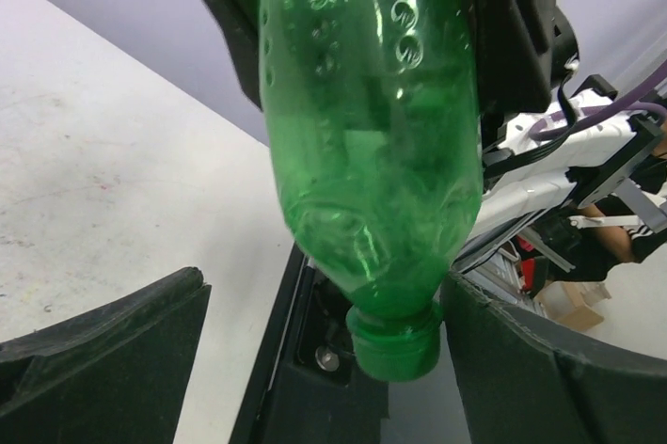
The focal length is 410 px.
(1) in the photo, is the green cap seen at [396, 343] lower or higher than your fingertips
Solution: Lower
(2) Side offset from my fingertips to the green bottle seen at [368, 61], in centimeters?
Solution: Right: 1.3 centimeters
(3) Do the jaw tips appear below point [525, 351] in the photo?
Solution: No
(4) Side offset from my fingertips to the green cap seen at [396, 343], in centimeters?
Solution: Right: 2.5 centimeters
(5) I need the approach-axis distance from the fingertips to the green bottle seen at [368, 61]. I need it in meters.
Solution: About 0.006 meters
